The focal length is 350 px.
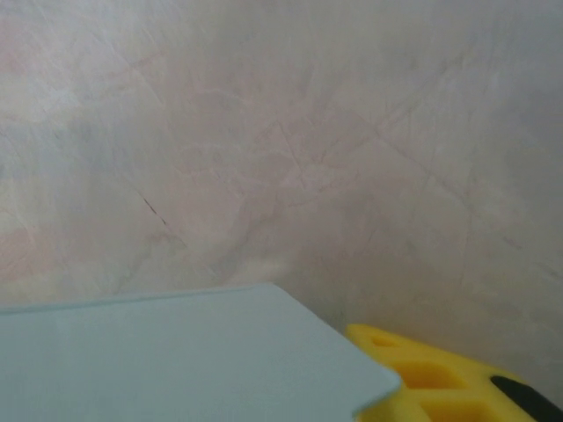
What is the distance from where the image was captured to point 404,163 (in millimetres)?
82

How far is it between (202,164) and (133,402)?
3.29 inches

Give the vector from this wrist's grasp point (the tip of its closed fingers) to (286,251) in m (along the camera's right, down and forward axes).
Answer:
(0.001, -0.023, 0.015)

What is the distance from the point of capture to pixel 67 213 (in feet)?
0.66

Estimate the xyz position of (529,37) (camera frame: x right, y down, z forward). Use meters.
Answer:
(0.048, -0.033, 0.065)

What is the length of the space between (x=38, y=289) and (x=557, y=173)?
0.999 ft

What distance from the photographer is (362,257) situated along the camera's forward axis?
9.3cm

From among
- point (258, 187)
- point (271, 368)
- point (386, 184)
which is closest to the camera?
point (271, 368)

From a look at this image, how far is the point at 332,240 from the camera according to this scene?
0.10 metres

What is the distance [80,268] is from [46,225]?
4.8 cm

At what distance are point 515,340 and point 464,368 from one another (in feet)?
0.06

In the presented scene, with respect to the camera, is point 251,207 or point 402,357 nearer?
point 402,357

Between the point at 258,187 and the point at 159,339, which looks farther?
the point at 258,187

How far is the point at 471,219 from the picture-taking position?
7.6 cm

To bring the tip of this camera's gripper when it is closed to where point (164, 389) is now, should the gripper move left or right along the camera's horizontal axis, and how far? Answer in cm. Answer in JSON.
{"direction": "left", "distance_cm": 2.0}

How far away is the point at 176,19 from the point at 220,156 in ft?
0.17

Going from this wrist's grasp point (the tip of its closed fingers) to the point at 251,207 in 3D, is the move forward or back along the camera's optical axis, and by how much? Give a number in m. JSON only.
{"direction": "forward", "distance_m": 0.021}

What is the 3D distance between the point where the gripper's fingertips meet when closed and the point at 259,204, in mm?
43

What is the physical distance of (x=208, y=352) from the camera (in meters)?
0.07

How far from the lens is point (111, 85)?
0.499 feet

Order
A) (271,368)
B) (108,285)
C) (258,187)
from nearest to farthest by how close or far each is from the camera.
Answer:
(271,368)
(258,187)
(108,285)

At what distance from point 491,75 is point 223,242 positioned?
9.2cm

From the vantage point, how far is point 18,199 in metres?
0.25

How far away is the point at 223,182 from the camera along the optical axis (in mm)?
120

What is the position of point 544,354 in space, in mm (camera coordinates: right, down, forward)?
(56, 30, 72)

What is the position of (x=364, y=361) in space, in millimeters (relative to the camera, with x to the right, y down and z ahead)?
(17, 30, 68)

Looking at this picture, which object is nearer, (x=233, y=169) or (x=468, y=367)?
(x=468, y=367)
